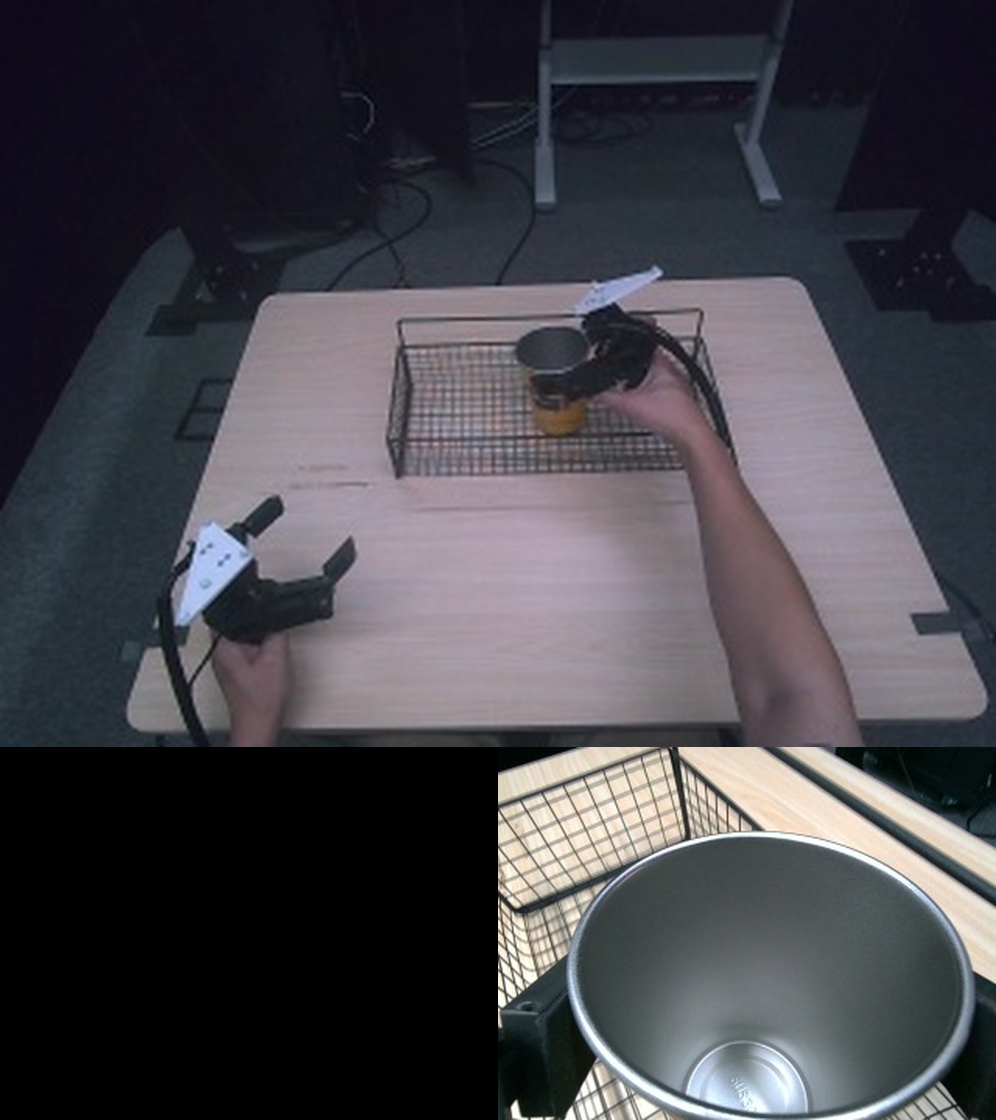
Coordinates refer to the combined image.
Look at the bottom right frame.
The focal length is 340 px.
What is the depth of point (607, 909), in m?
0.08
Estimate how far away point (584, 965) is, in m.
0.07
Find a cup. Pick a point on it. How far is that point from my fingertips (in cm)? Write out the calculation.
Where the fingertips would meet: at (744, 953), depth ~ 11.2 cm
Cup: at (770, 980), depth ~ 11.2 cm
Ahead = object depth - fingertip depth = 11.2 - 11.2 = 0.0 cm
Right of the fingertips ~ 0.9 cm
Down from the fingertips ~ 0.9 cm
Distance = sqrt(ahead**2 + right**2 + down**2) = sqrt(0.0**2 + 0.9**2 + 0.9**2) = 1.3 cm
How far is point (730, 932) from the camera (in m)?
0.10
